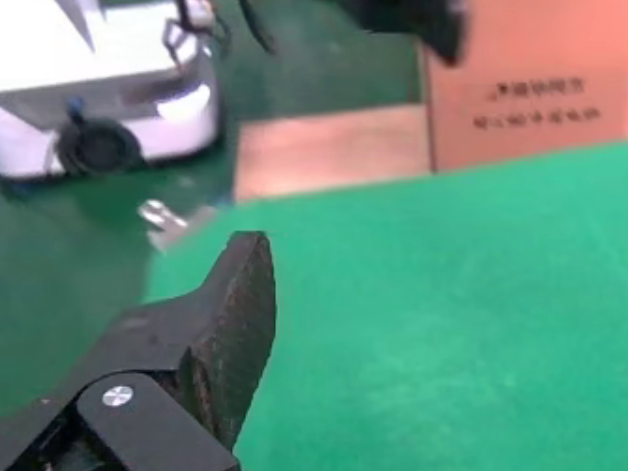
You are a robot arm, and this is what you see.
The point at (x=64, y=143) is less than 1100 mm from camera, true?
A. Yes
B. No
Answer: B. No
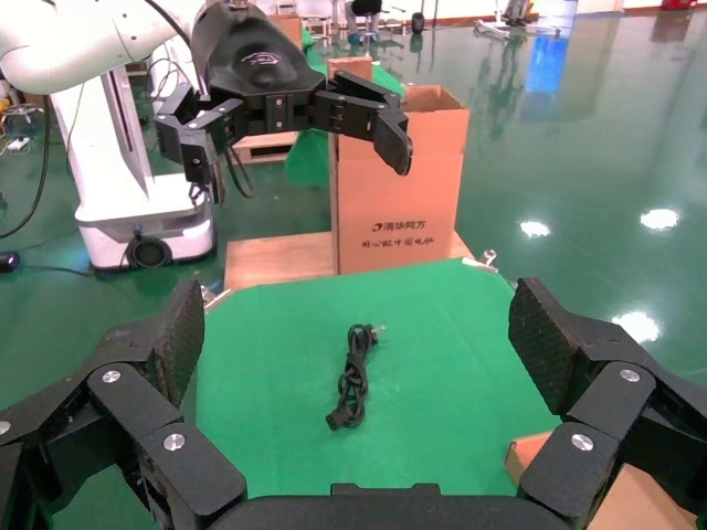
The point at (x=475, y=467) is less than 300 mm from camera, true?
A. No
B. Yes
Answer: A. No
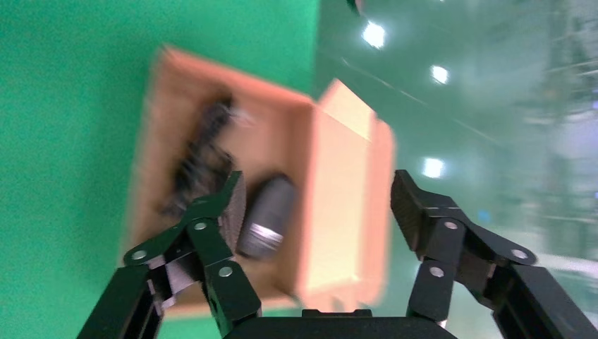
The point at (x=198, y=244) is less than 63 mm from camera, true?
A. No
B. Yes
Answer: A. No
